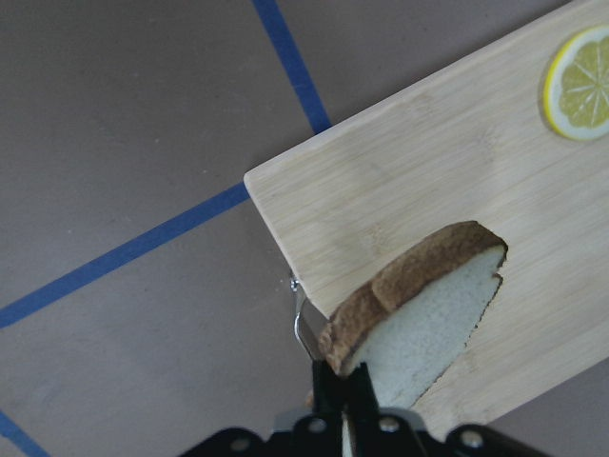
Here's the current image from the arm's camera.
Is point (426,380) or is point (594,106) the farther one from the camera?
Point (594,106)
